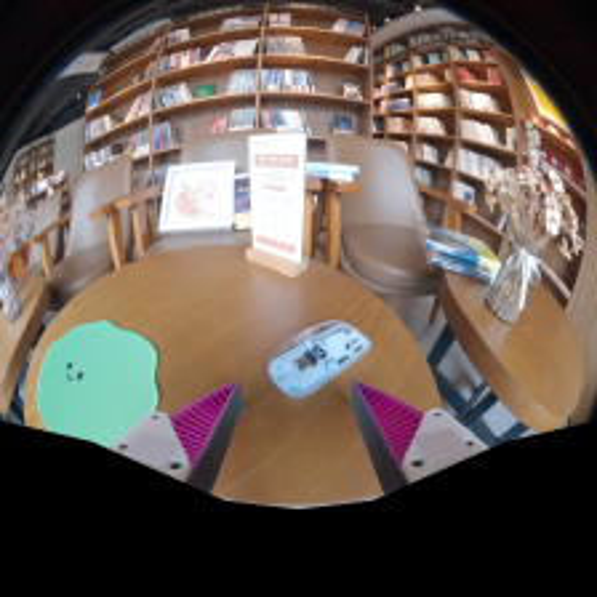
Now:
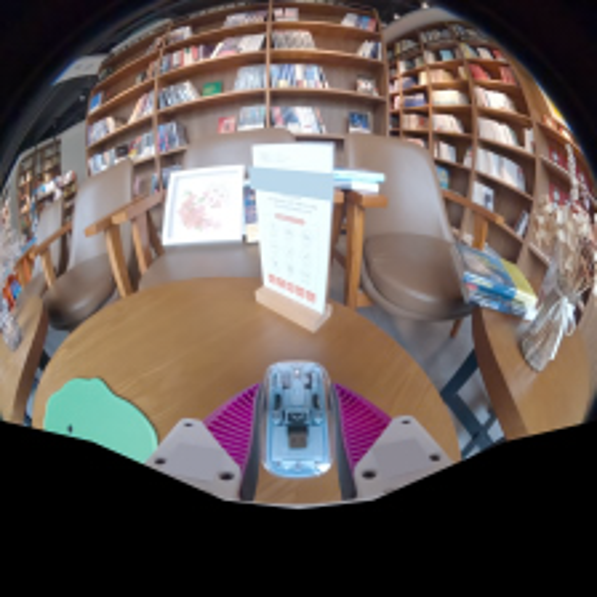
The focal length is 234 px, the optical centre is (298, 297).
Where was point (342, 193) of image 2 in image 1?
[320, 182]
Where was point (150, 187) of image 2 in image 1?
[143, 185]
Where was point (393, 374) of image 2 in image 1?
[359, 306]
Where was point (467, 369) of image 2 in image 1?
[444, 341]
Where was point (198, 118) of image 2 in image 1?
[191, 119]
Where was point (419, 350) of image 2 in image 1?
hidden
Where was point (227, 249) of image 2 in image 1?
[219, 234]
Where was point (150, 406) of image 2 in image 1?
[153, 332]
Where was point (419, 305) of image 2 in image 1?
[391, 278]
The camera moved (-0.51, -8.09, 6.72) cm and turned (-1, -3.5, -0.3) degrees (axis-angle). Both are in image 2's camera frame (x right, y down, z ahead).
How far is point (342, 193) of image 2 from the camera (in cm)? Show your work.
In image 1: (320, 182)
Lens distortion: too large to triangulate
Estimated depth ~ 53.3 cm
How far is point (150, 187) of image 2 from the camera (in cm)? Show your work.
In image 1: (143, 185)
Lens distortion: too large to triangulate
Estimated depth ~ 158.8 cm
